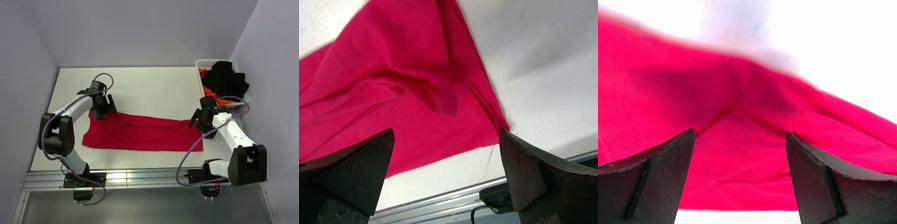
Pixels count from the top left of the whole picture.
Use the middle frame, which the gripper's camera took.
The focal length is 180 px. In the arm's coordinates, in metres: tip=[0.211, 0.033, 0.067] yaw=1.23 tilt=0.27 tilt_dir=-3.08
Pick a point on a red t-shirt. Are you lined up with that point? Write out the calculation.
Red t-shirt: at (393, 70)
Going straight down, the gripper lands at: (452, 103)
Gap right in the picture ≈ -0.058 m
Gap up in the picture ≈ 0.031 m
Picture right, in the arm's axes = (cos(yaw), sin(yaw)) = (cos(1.23), sin(1.23)) = (0.334, 0.942)
Picture up, in the arm's axes = (-sin(yaw), cos(yaw)) = (-0.942, 0.334)
Move = gap right × picture right + gap up × picture up = -0.058 × (0.334, 0.942) + 0.031 × (-0.942, 0.334) = (-0.049, -0.044) m
Goal = tip + move = (0.211, 0.033) + (-0.049, -0.044) = (0.162, -0.011) m
Length of the move = √((-0.049)² + (-0.044)²) = 0.066 m
Lined up (within 0.02 m)? 0.066 ≥ 0.02, so no
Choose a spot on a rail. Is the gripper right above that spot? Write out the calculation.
Rail: at (438, 201)
Going straight down, the gripper lands at: (452, 103)
Gap right in the picture ≈ -0.028 m
Gap up in the picture ≈ -0.225 m
Picture right, in the arm's axes = (cos(yaw), sin(yaw)) = (cos(1.23), sin(1.23)) = (0.334, 0.942)
Picture up, in the arm's axes = (-sin(yaw), cos(yaw)) = (-0.942, 0.334)
Move = gap right × picture right + gap up × picture up = -0.028 × (0.334, 0.942) + (-0.225) × (-0.942, 0.334) = (0.203, -0.102) m
Goal = tip + move = (0.211, 0.033) + (0.203, -0.102) = (0.414, -0.069) m
Length of the move = √(0.203² + (-0.102)²) = 0.227 m
Lined up (within 0.02 m)? 0.227 ≥ 0.02, so no
